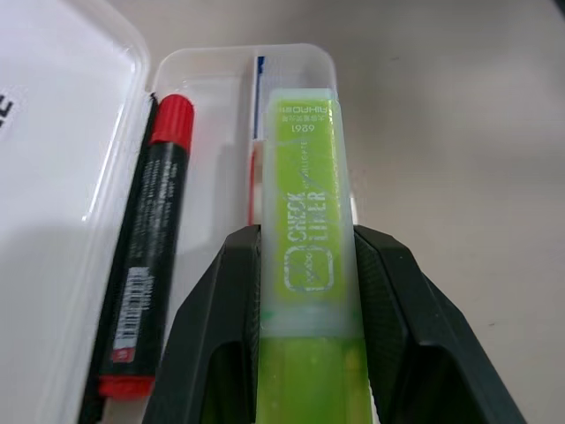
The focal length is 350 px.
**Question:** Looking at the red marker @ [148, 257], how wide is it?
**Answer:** About 0.016 meters.

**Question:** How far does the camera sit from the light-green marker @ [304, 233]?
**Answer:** About 0.088 meters.

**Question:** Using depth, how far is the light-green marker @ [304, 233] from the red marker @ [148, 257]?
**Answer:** About 0.061 meters.

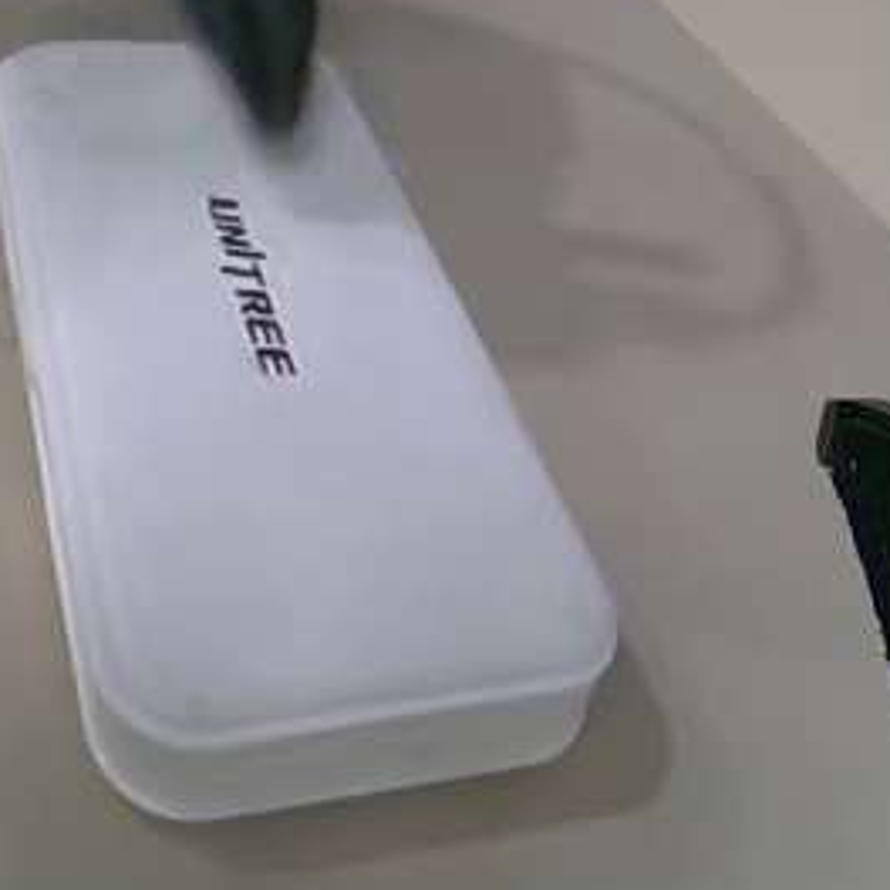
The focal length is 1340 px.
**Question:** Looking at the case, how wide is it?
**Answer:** About 0.083 meters.

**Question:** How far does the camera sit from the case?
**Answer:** About 0.227 meters.

